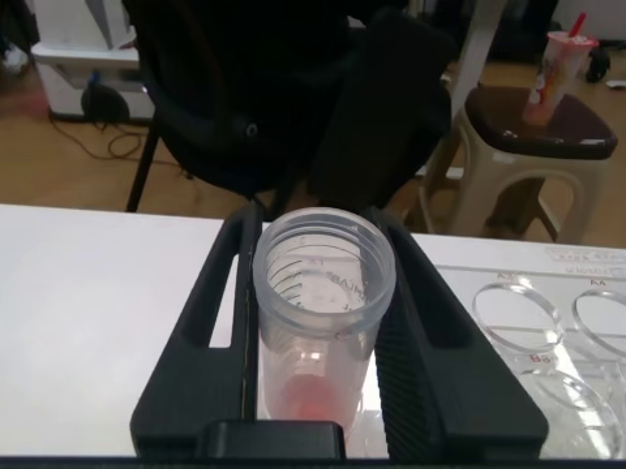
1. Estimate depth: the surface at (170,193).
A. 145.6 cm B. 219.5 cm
A
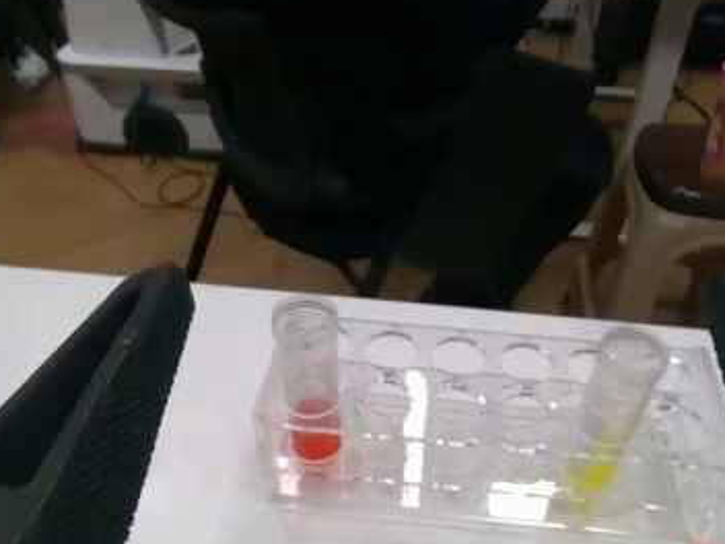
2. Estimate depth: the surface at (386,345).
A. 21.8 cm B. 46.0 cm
B
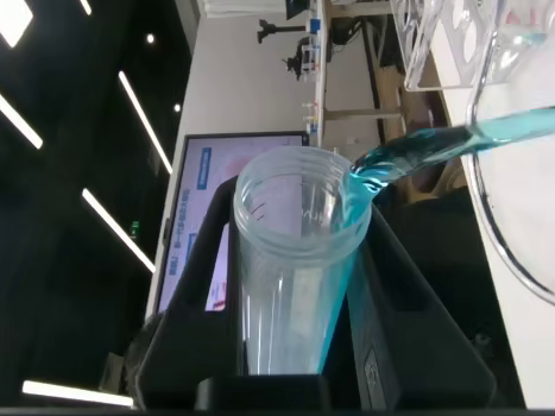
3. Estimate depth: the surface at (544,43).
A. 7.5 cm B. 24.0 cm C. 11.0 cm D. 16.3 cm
B
